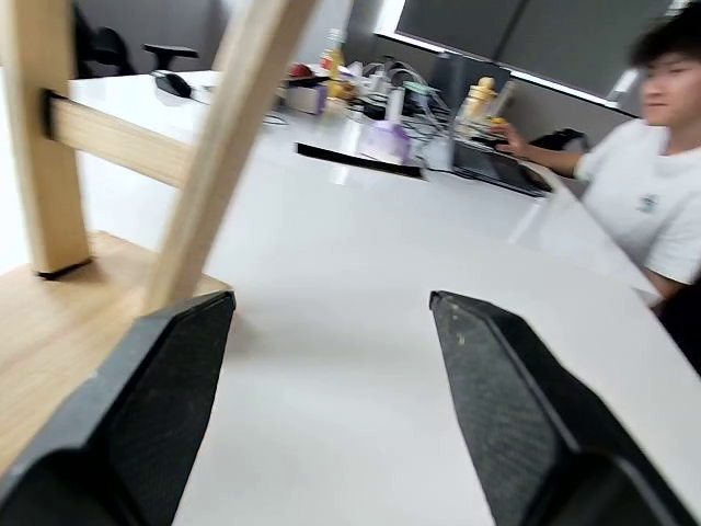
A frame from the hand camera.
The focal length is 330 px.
Q: For this image, determine the depth of the point at 496,430. Report lengths in centimetres. Roughly is fine.
A: Maybe 6 centimeters.
Q: Along the viewing direction, how far away is the point at 471,356? Report lengths in centimetres. Roughly is fine.
A: About 8 centimeters.
Q: Let me know how far beyond the point at 31,389 the point at 451,162 sits along the viewing direction. Report lengths in centimetres. Roughly is fine.
A: 62 centimeters behind.
Q: distance camera the point at 246,151
Report lengths in centimetres. Roughly is fine.
A: That's 17 centimeters.
Q: What is the depth value of the point at 315,98? Report lengths in centimetres. Roughly is fine.
A: Looks like 87 centimeters.
